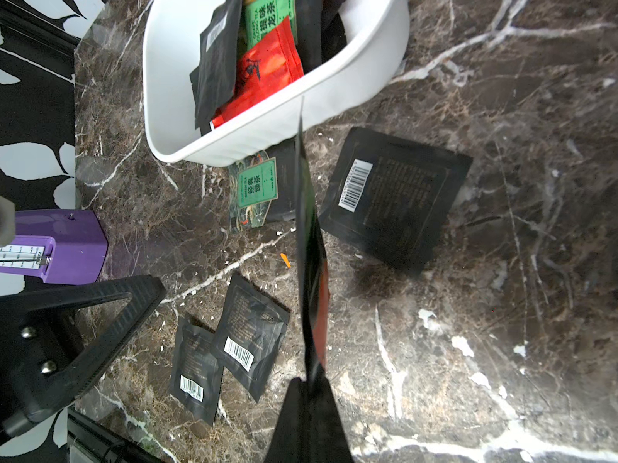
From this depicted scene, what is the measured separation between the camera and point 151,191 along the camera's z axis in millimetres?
363

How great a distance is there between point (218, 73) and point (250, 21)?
0.044 m

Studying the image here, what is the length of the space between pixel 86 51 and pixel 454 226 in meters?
0.725

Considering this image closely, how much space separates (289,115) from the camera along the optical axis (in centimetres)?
18.4

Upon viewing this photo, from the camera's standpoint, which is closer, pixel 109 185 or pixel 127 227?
pixel 127 227

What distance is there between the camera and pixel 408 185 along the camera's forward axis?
7.04 inches

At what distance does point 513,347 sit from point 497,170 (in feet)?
0.311

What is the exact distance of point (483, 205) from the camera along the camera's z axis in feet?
0.517

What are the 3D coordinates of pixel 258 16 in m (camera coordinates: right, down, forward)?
(-0.039, -0.152, 0.200)

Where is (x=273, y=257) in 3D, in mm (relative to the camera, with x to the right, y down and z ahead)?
(-33, 23, 240)

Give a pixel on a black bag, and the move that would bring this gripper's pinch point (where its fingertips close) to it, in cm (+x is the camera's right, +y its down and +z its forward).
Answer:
(391, 196), offset (5.9, -7.6, 9.0)

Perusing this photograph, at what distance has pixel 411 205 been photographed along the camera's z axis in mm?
177

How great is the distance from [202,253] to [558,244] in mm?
300

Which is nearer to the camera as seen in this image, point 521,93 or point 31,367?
point 31,367

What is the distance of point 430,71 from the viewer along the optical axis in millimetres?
178

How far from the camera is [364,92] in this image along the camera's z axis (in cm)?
17.9

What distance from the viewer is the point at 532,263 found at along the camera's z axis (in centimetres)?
14.4

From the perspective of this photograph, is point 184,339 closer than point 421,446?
No
